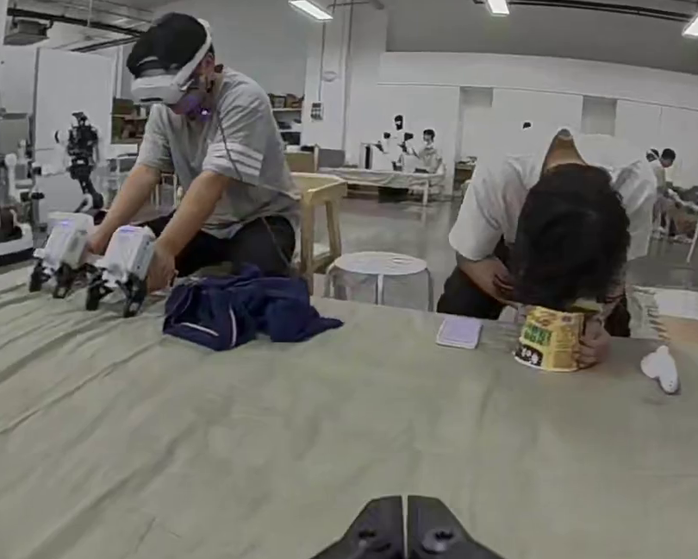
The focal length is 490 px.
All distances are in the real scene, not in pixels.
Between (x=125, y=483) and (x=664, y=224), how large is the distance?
7423mm

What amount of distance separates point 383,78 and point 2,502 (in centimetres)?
998.8

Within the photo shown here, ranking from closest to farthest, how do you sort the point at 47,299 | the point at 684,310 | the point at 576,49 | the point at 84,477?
the point at 84,477 < the point at 47,299 < the point at 684,310 < the point at 576,49

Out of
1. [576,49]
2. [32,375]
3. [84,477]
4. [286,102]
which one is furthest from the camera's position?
[286,102]

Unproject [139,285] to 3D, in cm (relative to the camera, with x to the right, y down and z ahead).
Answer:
(-45.7, 1.1, 101.2)

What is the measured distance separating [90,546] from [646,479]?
59.3 cm

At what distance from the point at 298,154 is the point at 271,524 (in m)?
7.983

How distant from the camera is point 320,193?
5.287 feet

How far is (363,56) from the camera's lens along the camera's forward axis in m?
9.425

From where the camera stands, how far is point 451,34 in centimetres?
867.0

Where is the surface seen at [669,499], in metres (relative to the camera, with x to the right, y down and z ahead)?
(0.348, 0.245, 0.426)

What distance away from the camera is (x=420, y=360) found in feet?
2.655

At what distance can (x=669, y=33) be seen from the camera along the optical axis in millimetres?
7112

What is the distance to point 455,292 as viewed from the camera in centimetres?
114.4

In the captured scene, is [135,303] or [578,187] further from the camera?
[135,303]

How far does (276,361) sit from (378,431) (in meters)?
0.253

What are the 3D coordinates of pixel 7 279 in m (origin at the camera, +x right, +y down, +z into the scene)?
(-0.994, -0.006, 1.215)

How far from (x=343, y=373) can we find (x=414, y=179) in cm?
778.3

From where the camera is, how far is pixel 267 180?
143.8cm

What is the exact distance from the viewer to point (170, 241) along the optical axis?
1152 millimetres

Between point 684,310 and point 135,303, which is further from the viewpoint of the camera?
point 684,310

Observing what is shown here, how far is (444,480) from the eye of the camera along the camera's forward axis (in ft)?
1.620

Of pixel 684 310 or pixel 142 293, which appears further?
pixel 684 310
